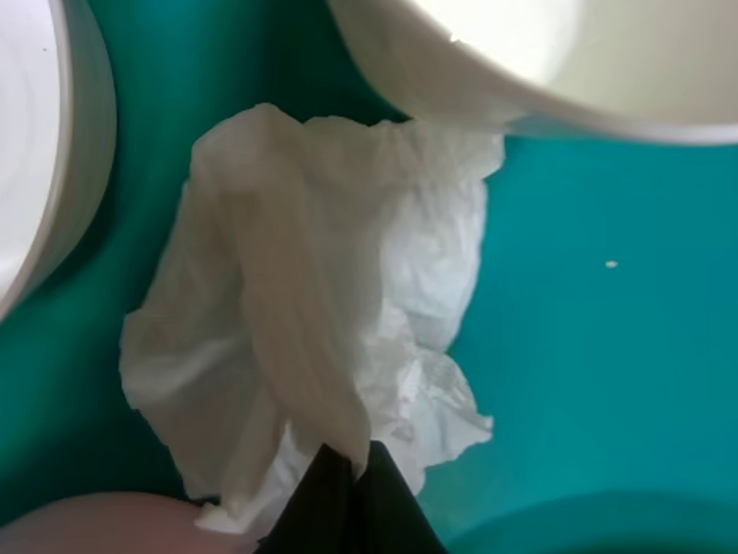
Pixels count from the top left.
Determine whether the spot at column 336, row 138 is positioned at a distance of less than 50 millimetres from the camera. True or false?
False.
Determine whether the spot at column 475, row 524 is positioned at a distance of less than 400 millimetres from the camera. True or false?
True.
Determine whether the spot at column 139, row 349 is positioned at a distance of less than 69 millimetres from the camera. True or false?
False.
